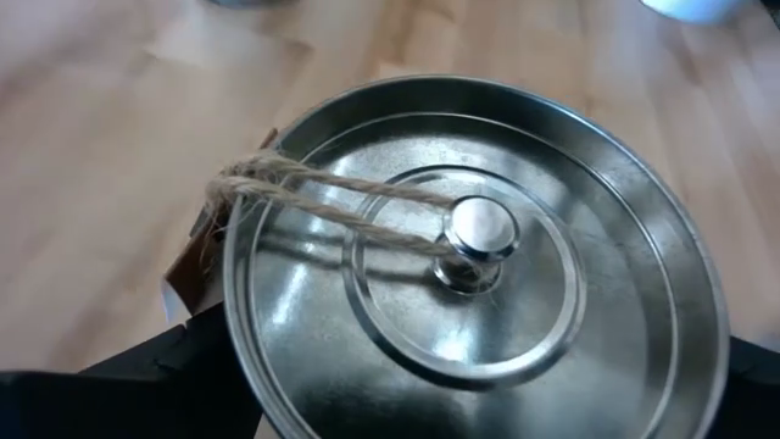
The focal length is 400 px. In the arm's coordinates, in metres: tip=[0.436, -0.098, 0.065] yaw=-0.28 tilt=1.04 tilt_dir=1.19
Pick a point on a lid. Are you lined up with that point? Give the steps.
Lid: pixel (474, 255)
Where the gripper would land, going straight down: (430, 292)
Offset right in the image ≈ 0.002 m
Offset up in the image ≈ -0.009 m (as if seen from straight overhead; perspective puts the point's pixel above the landing spot)
Image right, in the arm's axes = (cos(yaw), sin(yaw)) = (cos(-0.28), sin(-0.28)) = (0.961, -0.276)
Image up, in the arm's axes = (-sin(yaw), cos(yaw)) = (0.276, 0.961)
Move = offset right × image right + offset up × image up = 0.002 × (0.961, -0.276) + (-0.009) × (0.276, 0.961) = (-0.001, -0.009) m
Target = tip + move = (0.436, -0.098) + (-0.001, -0.009) = (0.435, -0.107) m
Length of the move = √((-0.001)² + (-0.009)²) = 0.009 m
Lined up (within 0.02 m)? 0.009 < 0.02, so yes
